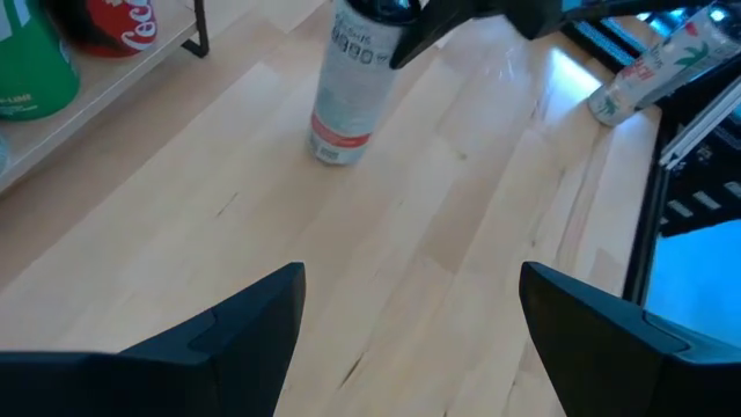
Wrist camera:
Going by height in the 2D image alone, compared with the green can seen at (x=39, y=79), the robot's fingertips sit lower.
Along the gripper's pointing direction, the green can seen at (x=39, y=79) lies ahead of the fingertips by 5.7 in.
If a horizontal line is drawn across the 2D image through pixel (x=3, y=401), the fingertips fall above it.
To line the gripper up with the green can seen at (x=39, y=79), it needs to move 8.5 in left.
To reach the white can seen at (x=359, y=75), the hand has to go left.
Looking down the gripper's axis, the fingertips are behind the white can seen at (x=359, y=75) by 6.9 in.
